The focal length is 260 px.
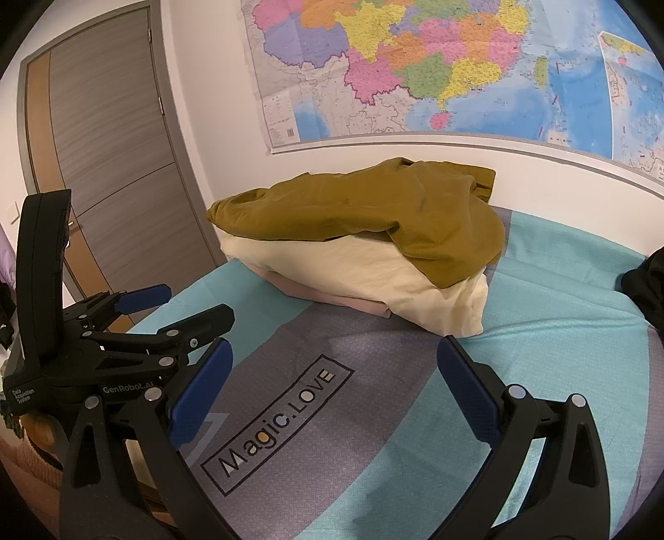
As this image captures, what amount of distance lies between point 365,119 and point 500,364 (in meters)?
0.434

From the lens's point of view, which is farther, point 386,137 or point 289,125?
point 289,125

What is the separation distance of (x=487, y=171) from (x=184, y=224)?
4.371 feet

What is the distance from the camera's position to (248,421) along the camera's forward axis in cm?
18.6

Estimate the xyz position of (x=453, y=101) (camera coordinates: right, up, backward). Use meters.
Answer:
(0.179, 0.247, -0.278)

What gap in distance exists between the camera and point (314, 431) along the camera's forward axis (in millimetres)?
173

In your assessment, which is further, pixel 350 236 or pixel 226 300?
pixel 226 300

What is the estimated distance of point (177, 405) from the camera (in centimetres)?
6.1

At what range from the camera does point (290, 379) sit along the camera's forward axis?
0.727 ft

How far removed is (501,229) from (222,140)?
37.47 inches

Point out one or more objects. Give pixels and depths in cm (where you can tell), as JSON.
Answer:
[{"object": "crumpled black garment", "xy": [648, 283]}, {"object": "grey door", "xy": [104, 146]}, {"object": "cream garment", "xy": [374, 274], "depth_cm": 23.9}, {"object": "folded olive-brown garment", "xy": [374, 212], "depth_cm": 22.0}]

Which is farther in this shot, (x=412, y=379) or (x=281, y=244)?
(x=281, y=244)

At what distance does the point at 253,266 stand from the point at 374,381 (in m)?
0.252

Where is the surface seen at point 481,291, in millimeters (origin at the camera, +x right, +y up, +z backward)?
(156, -20, -230)

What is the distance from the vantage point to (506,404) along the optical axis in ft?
0.197

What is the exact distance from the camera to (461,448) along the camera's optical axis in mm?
134

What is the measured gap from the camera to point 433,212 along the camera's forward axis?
0.216m

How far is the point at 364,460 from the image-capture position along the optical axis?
146 mm
